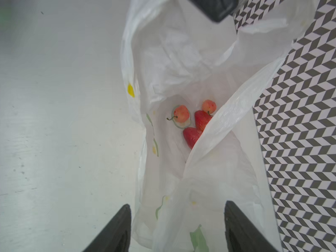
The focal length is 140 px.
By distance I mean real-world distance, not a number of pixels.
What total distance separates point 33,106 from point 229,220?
0.34 metres

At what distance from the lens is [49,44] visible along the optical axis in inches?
11.31

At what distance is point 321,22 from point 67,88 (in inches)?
26.53

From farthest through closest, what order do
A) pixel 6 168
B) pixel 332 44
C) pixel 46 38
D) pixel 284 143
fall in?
pixel 284 143, pixel 332 44, pixel 46 38, pixel 6 168

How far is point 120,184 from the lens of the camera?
290 millimetres

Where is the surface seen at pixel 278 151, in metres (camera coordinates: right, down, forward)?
(0.389, 0.085, 0.494)

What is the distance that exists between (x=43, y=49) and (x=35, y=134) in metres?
0.16

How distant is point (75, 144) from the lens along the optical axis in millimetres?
270

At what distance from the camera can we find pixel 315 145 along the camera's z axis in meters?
0.42

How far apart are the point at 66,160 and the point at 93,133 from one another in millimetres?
65

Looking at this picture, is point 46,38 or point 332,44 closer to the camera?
point 46,38

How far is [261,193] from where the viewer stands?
0.50 m

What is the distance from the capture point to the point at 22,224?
0.21 m

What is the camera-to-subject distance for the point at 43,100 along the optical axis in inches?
10.29

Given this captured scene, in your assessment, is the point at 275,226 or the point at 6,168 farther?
the point at 275,226

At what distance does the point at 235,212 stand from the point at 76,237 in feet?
0.95

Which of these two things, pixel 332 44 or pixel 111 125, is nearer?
pixel 111 125

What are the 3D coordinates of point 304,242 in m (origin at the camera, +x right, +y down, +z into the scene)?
(0.435, 0.350, 0.439)

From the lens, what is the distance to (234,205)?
0.269 ft

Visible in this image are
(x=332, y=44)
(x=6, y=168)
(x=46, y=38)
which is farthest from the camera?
(x=332, y=44)

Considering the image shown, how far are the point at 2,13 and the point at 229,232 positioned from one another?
45.4cm

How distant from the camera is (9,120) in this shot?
23.4cm

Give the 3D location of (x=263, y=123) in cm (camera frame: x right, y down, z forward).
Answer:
(36.1, -1.0, 53.3)
